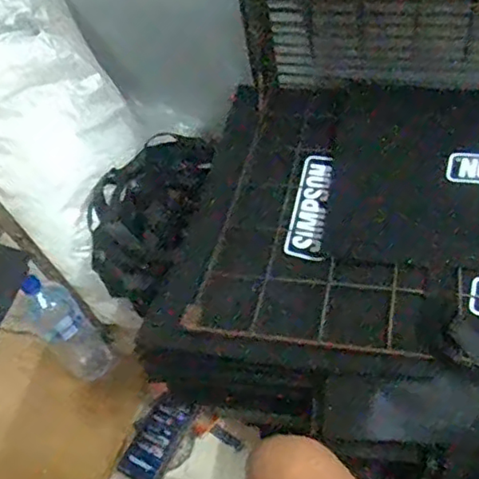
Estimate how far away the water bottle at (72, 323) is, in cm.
112.1
